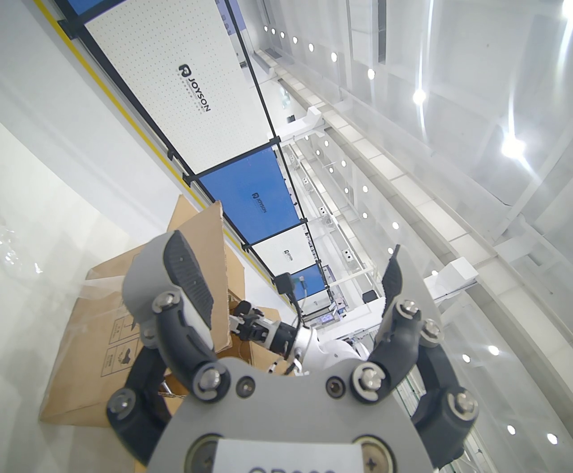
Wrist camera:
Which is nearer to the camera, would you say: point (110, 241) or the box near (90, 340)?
The box near (90, 340).
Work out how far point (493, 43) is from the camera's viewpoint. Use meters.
About 4.307 meters.
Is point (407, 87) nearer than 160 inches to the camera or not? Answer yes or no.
No.
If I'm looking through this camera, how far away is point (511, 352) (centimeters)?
About 626.0 centimeters.
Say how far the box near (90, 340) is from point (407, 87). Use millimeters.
About 9825 millimeters.
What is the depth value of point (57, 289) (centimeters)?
About 30.5 centimeters.
